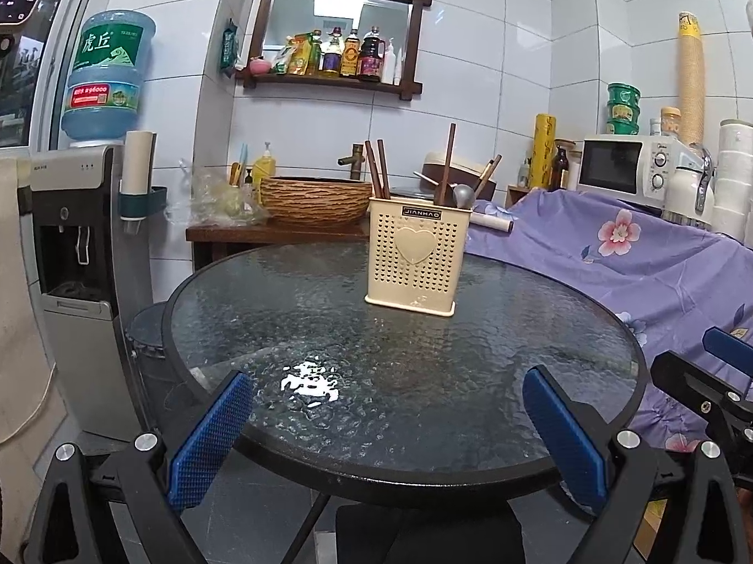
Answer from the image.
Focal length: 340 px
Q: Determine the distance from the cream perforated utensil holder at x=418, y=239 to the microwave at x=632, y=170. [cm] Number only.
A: 95.8
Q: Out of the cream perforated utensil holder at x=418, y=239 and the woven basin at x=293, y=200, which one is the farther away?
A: woven basin
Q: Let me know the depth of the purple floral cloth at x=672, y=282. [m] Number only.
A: 0.620
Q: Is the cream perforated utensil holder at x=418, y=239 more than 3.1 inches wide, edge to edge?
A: yes
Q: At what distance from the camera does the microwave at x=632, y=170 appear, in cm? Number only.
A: 89.9
